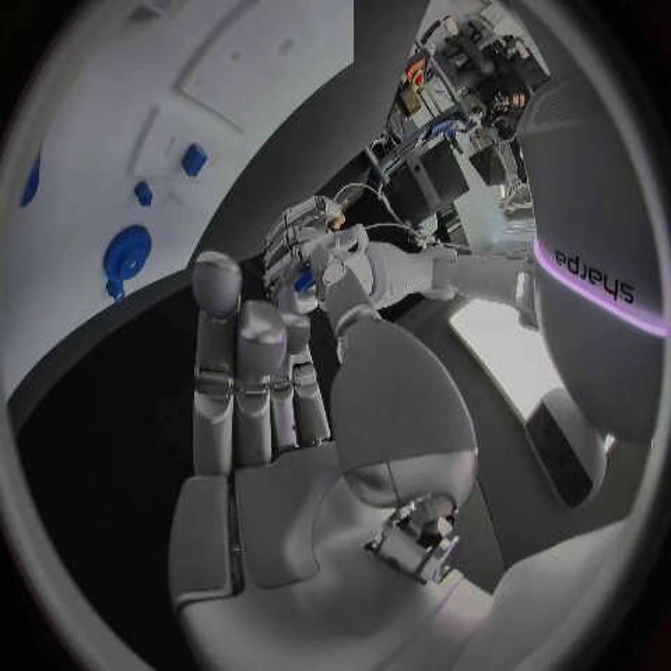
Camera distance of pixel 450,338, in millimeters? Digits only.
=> 1980
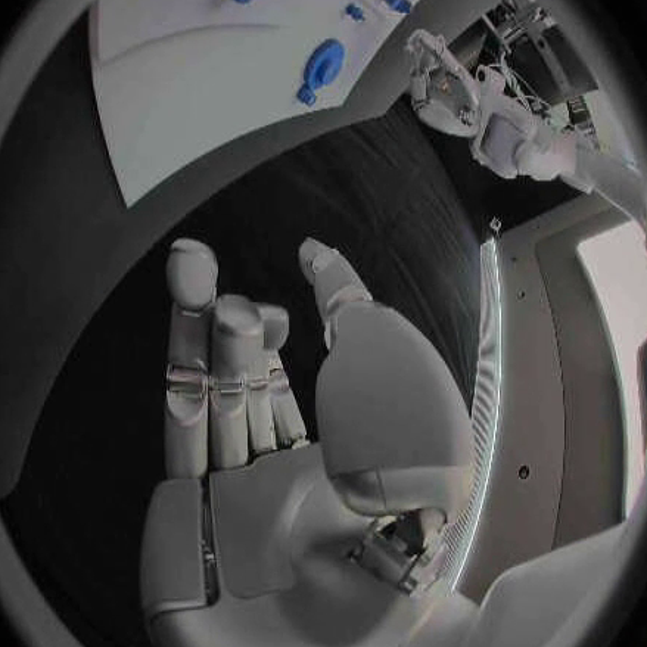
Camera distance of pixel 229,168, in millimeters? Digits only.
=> 218
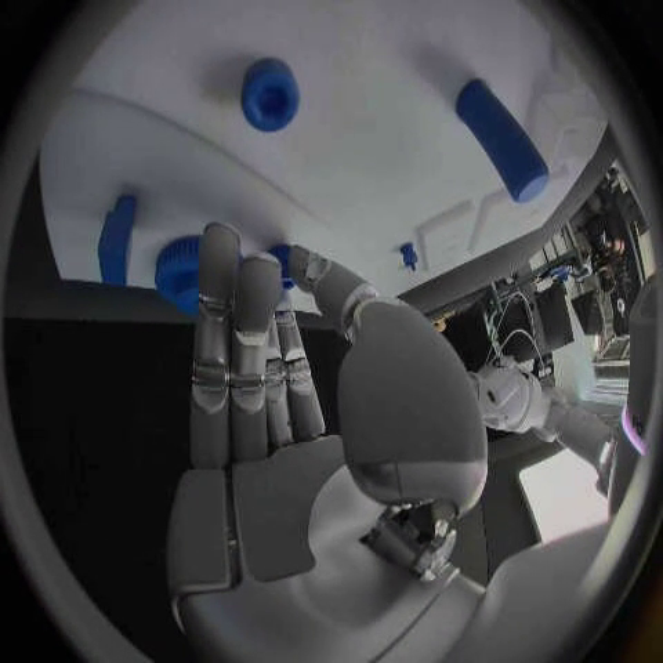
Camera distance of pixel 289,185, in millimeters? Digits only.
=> 71
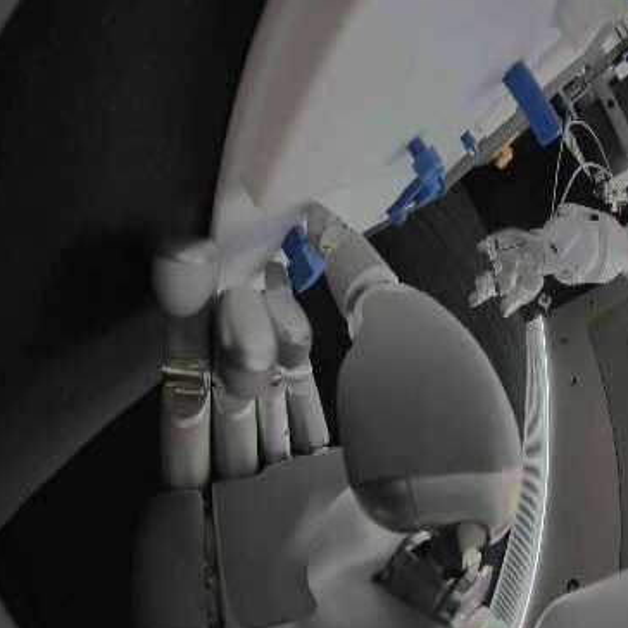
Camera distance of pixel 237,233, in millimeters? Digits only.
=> 90
